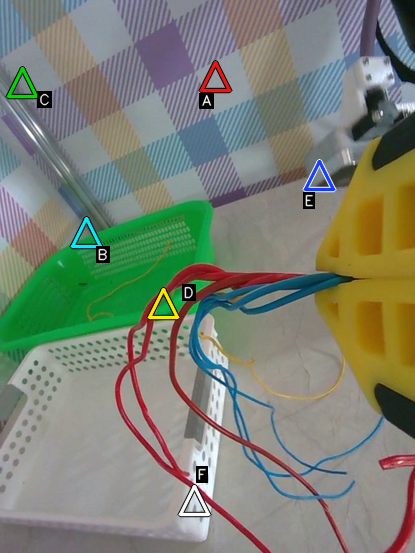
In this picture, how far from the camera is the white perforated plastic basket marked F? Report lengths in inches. 11.1 inches
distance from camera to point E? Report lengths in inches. 8.5 inches
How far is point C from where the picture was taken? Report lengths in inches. 27.5 inches
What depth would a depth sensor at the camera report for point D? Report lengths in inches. 16.1 inches
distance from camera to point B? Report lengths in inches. 33.8 inches
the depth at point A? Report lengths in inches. 26.0 inches
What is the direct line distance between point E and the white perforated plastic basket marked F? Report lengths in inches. 10.8 inches
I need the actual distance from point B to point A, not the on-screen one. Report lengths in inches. 18.5 inches
